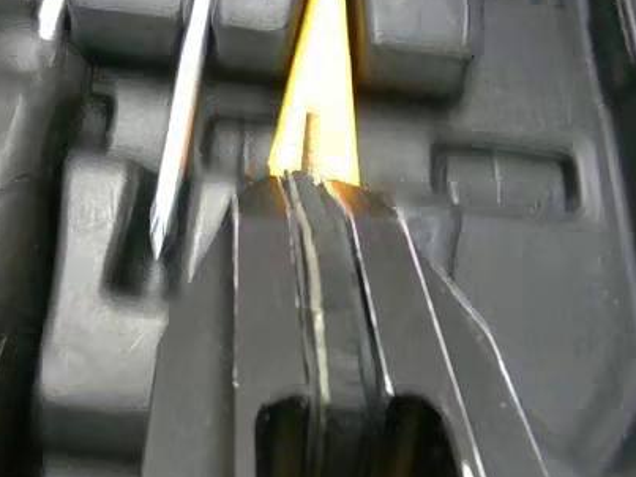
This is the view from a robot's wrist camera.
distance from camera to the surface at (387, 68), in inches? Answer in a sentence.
In camera coordinates, the surface at (387, 68) has a depth of 4.5 inches.

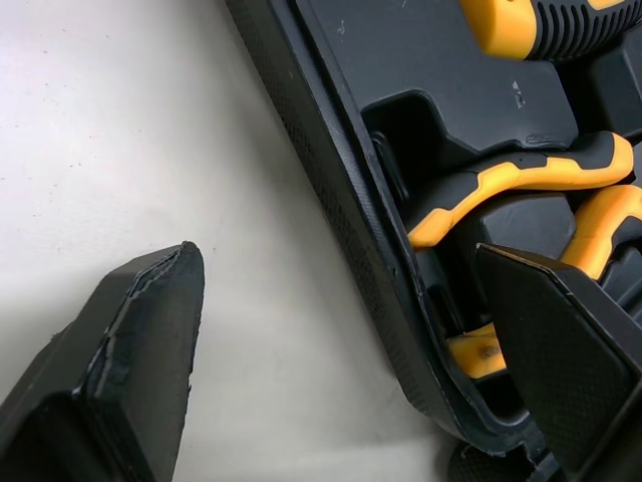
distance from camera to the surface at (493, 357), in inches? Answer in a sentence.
In camera coordinates, the surface at (493, 357) has a depth of 3.8 inches.

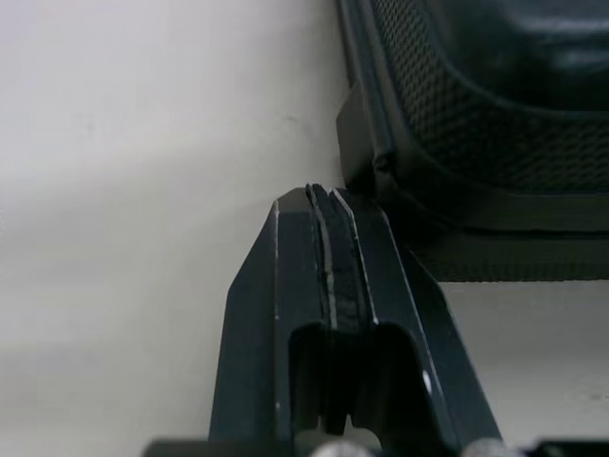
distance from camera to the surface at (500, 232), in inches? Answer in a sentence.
In camera coordinates, the surface at (500, 232) has a depth of 2.8 inches.

